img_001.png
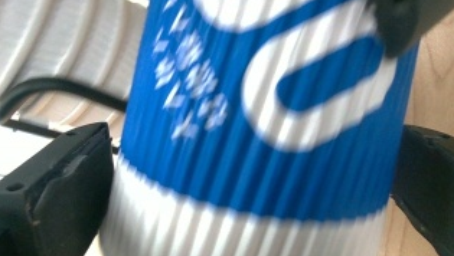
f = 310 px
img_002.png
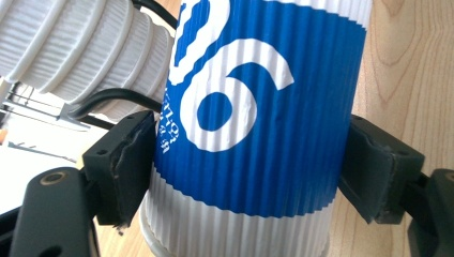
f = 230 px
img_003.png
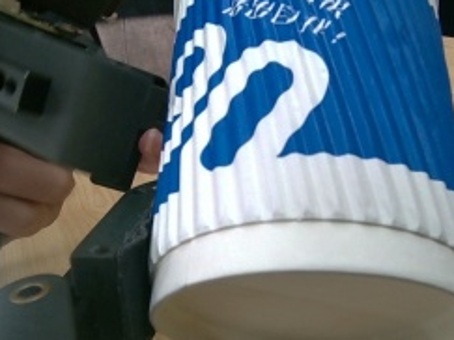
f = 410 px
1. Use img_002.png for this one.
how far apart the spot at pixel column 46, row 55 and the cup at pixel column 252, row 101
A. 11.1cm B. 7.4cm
A
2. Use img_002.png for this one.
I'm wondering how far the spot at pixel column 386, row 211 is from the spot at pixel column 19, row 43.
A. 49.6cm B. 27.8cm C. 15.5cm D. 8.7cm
C
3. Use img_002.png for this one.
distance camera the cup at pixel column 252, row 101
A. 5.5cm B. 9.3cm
A
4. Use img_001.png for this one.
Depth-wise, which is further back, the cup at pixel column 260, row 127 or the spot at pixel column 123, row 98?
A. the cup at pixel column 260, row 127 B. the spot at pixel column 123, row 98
B
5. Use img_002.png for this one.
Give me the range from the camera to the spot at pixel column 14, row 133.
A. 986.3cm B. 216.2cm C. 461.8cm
B
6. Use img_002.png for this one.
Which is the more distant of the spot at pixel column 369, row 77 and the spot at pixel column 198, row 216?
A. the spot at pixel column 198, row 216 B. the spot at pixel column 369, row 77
B
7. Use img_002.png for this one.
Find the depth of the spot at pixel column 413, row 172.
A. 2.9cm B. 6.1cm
B
